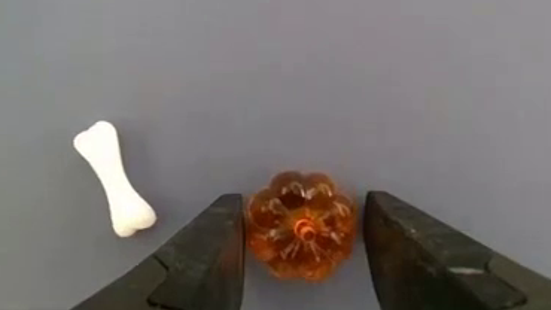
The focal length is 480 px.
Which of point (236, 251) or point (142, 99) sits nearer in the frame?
point (236, 251)

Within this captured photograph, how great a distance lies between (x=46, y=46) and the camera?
0.10 metres

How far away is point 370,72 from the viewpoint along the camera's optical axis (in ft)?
0.36

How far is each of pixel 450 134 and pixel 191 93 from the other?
59mm

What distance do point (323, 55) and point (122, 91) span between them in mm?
46

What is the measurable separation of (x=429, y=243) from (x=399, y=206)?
0.02 meters

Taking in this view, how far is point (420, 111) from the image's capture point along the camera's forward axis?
0.11 meters

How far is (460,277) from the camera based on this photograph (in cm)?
6.9

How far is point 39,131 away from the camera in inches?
4.14

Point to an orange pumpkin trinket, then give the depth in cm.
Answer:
(300, 227), 10.1 cm

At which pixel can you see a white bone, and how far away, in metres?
[112,195], 0.104 metres

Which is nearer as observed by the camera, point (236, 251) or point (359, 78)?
point (236, 251)

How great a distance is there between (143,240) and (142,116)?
0.091 ft

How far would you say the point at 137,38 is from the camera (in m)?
0.11

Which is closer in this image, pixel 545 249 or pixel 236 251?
pixel 236 251

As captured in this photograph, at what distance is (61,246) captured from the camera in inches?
4.19

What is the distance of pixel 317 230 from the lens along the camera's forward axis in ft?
0.33

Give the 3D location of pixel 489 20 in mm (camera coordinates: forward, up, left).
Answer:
(111, 31, -49)

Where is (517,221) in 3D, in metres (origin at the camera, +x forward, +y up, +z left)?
(0.113, -0.015, -0.055)
